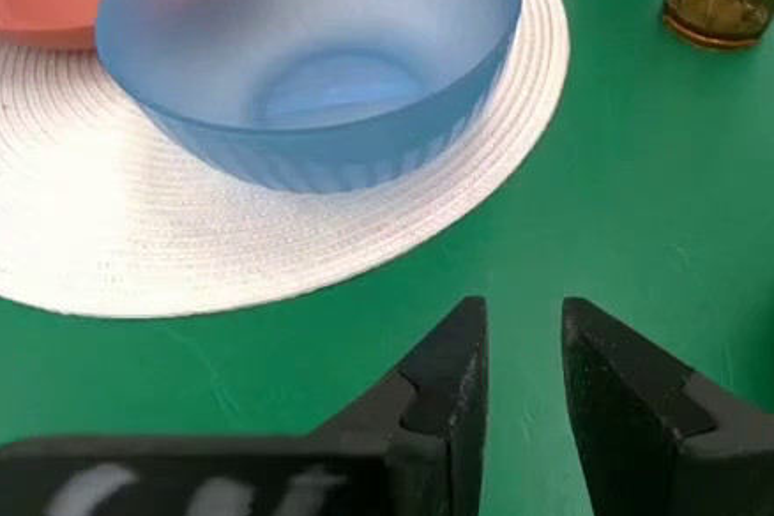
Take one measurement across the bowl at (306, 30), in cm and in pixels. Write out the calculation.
Actual size ~ 16.2 cm
Edges: (98, 48), (508, 48)
Size in the image = 508 - 98 = 410 px
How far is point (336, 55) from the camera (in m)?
0.313
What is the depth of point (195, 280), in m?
0.234
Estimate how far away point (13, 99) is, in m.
0.295
